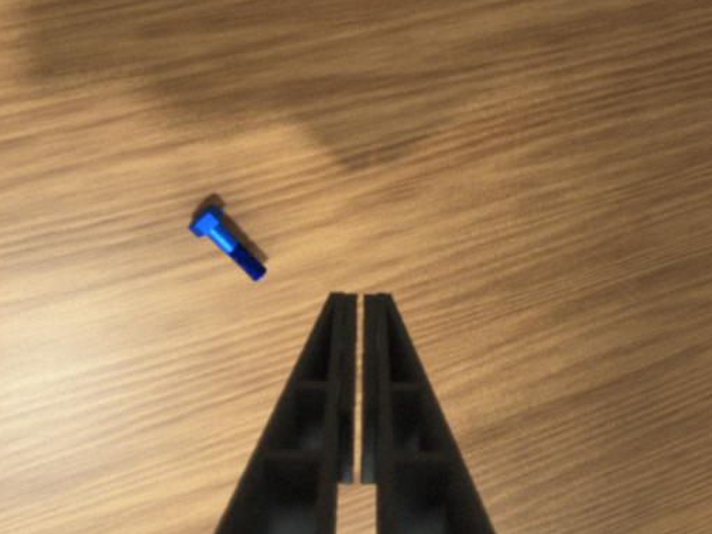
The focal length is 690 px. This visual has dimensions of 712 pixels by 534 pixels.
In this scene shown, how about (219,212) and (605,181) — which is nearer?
(219,212)

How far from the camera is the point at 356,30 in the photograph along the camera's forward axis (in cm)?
17.7

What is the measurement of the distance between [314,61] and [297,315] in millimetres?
69

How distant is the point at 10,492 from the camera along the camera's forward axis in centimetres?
18.2

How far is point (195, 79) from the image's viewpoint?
6.66 inches

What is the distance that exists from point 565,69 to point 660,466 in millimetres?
145

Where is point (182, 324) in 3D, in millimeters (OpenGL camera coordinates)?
(-46, -15, -184)

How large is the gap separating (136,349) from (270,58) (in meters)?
0.083

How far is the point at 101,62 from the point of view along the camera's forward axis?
162 mm

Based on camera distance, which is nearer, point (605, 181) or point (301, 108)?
point (301, 108)

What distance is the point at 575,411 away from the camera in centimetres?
22.8

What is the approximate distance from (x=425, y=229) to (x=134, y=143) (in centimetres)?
8.2

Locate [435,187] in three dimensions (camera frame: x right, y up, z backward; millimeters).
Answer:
(23, 23, -194)

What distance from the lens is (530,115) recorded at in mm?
197

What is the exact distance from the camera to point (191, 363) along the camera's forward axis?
0.614 ft

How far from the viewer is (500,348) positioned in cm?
21.4

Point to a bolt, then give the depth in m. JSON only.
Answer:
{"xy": [226, 240], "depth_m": 0.175}
